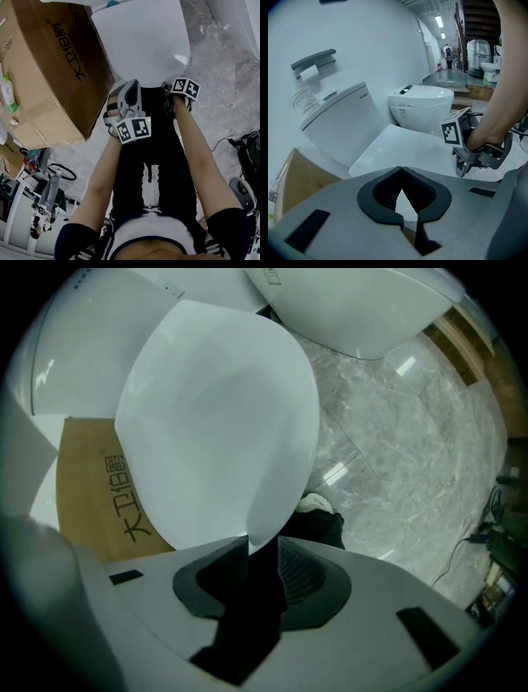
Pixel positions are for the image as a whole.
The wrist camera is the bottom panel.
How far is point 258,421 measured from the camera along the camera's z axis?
0.364ft

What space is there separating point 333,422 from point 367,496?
1.037 feet

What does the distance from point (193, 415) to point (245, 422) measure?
2.74 inches

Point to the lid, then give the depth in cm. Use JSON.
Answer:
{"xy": [215, 417], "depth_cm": 12.1}

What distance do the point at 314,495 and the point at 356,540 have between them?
0.302 m

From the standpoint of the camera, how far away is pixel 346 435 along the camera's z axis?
40.1 centimetres

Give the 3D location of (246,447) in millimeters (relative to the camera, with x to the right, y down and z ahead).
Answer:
(-18, -29, 118)

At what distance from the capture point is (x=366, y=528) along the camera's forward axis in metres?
0.417

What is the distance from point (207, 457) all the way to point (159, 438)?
0.287ft

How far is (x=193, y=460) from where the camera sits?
134 mm

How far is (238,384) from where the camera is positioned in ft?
0.357

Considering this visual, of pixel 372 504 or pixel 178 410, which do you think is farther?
pixel 372 504

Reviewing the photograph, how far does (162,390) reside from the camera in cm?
12.5

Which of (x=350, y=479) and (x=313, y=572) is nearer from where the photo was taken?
(x=313, y=572)

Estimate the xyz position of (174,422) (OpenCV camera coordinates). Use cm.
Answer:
(-11.6, -7.0, 13.2)

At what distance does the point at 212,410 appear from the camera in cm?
12.1

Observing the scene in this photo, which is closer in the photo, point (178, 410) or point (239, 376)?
point (239, 376)

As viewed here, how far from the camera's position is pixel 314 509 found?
0.424 meters
